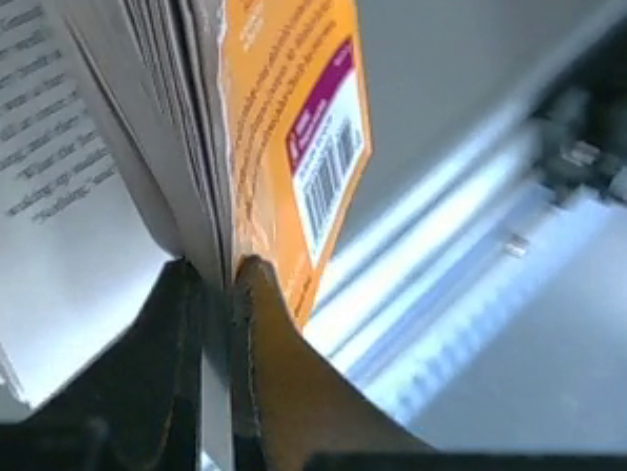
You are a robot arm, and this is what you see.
Which would the camera see as farther away: the spot at pixel (289, 396) or the spot at pixel (89, 244)? Use a full sentence.
Comparing the spot at pixel (289, 396) with the spot at pixel (89, 244), the object at greater depth is the spot at pixel (89, 244).
The spot at pixel (123, 24): less than 52 millimeters from camera? Answer yes or no.
no
Are the camera and the spot at pixel (78, 326) more than 180 millimeters apart? Answer yes or no.
yes
Tell me if the spot at pixel (545, 398) is farther away than the spot at pixel (301, 392). Answer yes or no.
yes
Along the viewing direction, how far away is the spot at pixel (590, 371)? Use a full sentence.
The spot at pixel (590, 371) appears at a camera distance of 589 millimeters.
how far the spot at pixel (89, 244) from the spot at pixel (78, 326)
Use a full sentence.
The distance from the spot at pixel (89, 244) to the spot at pixel (78, 326) is 28 millimeters.
